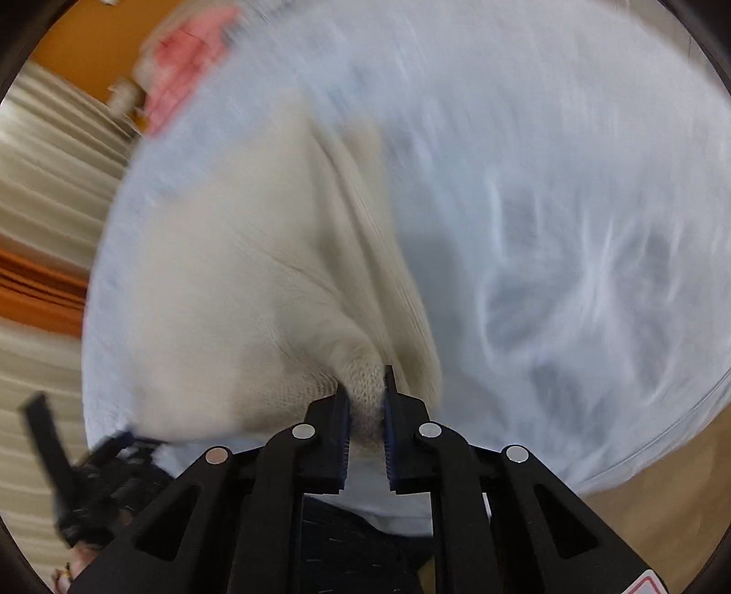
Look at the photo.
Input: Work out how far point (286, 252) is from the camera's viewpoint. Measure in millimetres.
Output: 207
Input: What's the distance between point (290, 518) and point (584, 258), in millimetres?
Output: 170
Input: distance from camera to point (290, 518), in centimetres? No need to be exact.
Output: 5
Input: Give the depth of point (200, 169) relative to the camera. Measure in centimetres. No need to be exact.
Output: 34
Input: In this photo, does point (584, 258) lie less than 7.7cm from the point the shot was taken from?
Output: no
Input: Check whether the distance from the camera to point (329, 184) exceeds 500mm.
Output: no
